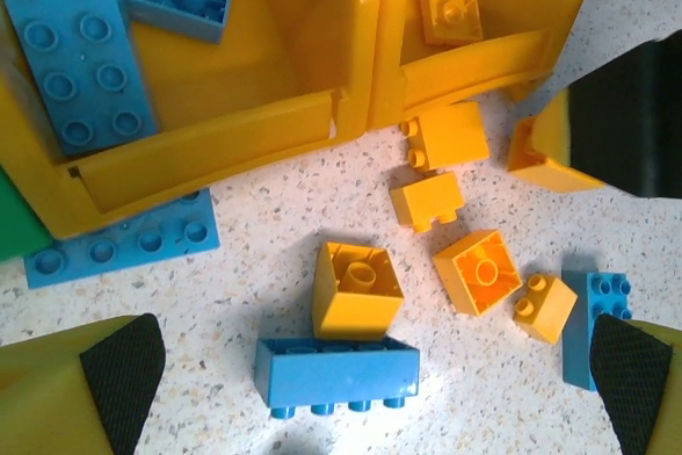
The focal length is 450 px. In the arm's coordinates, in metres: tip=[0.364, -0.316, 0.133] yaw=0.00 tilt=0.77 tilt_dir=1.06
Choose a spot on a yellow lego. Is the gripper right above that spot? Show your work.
Yellow lego: pixel (356, 297)
Spot straight below the gripper: (264, 298)
Gap right in the picture: about 0.031 m
Gap up in the picture: about 0.002 m
Picture right, in the arm's axes = (cos(yaw), sin(yaw)) = (cos(0.00), sin(0.00)) = (1.000, 0.000)
Picture up, in the arm's axes = (-sin(yaw), cos(yaw)) = (0.000, 1.000)
Move = gap right * picture right + gap up * picture up = 0.031 * (1.000, 0.000) + 0.002 * (0.000, 1.000) = (0.031, 0.002) m
Goal = tip + move = (0.364, -0.316) + (0.031, 0.002) = (0.395, -0.314) m
Distance to move = sqrt(0.031^2 + 0.002^2) = 0.031 m
Lined up (within 0.02 m)? 0.031 >= 0.02, so no
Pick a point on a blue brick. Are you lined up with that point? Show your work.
Blue brick: pixel (63, 7)
Spot straight below the gripper: (264, 298)
Gap right in the picture: about -0.079 m
Gap up in the picture: about 0.097 m
Picture right, in the arm's axes = (cos(yaw), sin(yaw)) = (cos(0.00), sin(0.00)) = (1.000, 0.000)
Picture up, in the arm's axes = (-sin(yaw), cos(yaw)) = (0.000, 1.000)
Move = gap right * picture right + gap up * picture up = -0.079 * (1.000, 0.000) + 0.097 * (0.000, 1.000) = (-0.079, 0.097) m
Goal = tip + move = (0.364, -0.316) + (-0.079, 0.097) = (0.285, -0.219) m
Distance to move = sqrt((-0.079)^2 + 0.097^2) = 0.125 m
Lined up (within 0.02 m)? 0.125 >= 0.02, so no
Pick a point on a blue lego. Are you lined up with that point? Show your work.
Blue lego: pixel (176, 229)
Spot straight below the gripper: (264, 298)
Gap right in the picture: about -0.038 m
Gap up in the picture: about 0.028 m
Picture right, in the arm's axes = (cos(yaw), sin(yaw)) = (cos(0.00), sin(0.00)) = (1.000, 0.000)
Picture up, in the arm's axes = (-sin(yaw), cos(yaw)) = (0.000, 1.000)
Move = gap right * picture right + gap up * picture up = -0.038 * (1.000, 0.000) + 0.028 * (0.000, 1.000) = (-0.038, 0.028) m
Goal = tip + move = (0.364, -0.316) + (-0.038, 0.028) = (0.326, -0.288) m
Distance to move = sqrt((-0.038)^2 + 0.028^2) = 0.047 m
Lined up (within 0.02 m)? 0.047 >= 0.02, so no
